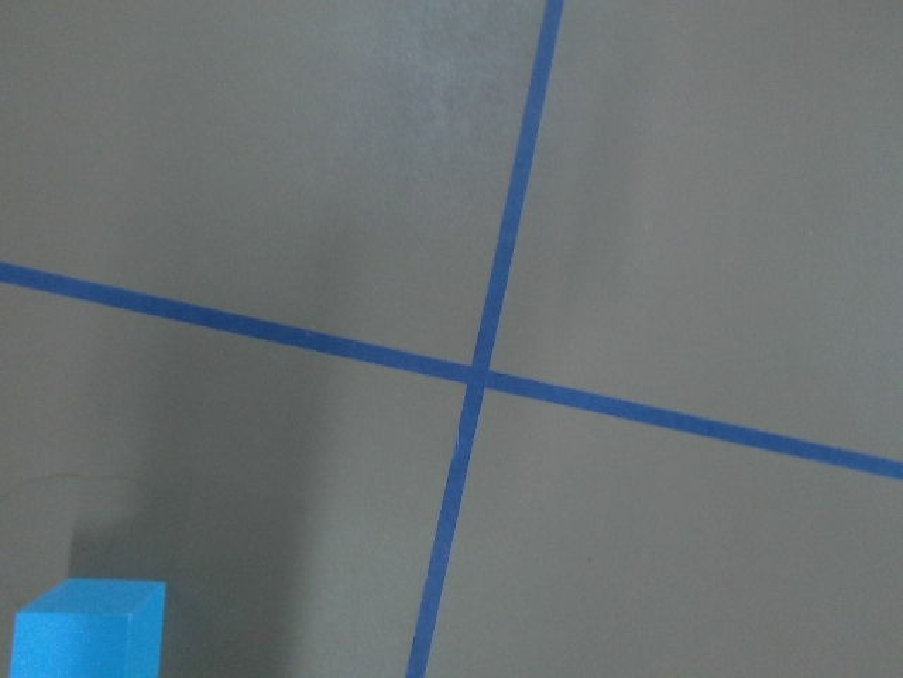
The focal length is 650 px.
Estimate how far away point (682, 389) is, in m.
0.378
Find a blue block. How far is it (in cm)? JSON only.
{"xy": [89, 627], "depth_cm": 28.1}
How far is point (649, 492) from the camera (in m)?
0.372
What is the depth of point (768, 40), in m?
0.396
